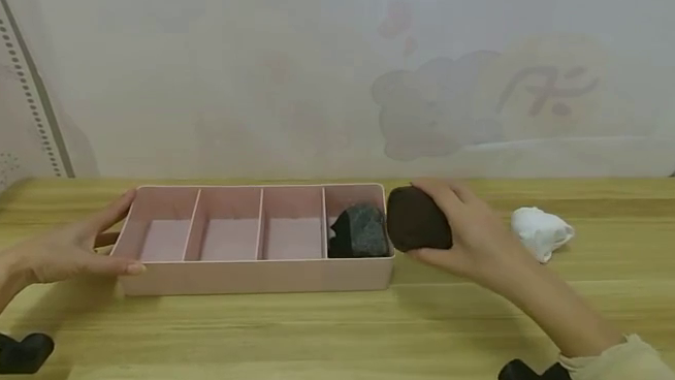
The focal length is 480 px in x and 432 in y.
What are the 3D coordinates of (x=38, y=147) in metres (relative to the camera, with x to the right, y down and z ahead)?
(-0.382, -0.060, 0.611)

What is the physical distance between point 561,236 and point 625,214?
0.140m

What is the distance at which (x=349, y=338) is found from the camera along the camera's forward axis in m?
0.516

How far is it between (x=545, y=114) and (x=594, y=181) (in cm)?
16.3

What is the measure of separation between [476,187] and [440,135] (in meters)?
0.122

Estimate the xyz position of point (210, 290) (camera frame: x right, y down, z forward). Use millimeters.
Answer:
(-138, 120, 541)

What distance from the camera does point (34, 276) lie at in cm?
43.2

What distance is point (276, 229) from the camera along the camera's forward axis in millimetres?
599

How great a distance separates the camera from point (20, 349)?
0.398 meters

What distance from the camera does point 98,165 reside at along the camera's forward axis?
63.8cm

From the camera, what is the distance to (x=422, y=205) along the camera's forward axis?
0.448 meters

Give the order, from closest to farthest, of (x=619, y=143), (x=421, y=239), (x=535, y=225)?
(x=421, y=239), (x=535, y=225), (x=619, y=143)

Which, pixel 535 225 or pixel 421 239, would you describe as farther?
pixel 535 225

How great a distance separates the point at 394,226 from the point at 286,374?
184 mm

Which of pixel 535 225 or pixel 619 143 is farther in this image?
pixel 619 143

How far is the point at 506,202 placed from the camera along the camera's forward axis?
2.175 feet

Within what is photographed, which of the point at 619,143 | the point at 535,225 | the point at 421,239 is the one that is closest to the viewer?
the point at 421,239

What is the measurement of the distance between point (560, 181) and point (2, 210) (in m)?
0.751

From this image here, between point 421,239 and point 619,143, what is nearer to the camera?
point 421,239

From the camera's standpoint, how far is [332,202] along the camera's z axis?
1.907 ft

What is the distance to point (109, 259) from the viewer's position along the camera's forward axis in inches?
18.35

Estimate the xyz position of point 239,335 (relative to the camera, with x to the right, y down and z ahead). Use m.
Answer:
(-0.098, 0.161, 0.507)

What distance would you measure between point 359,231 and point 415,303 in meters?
0.116
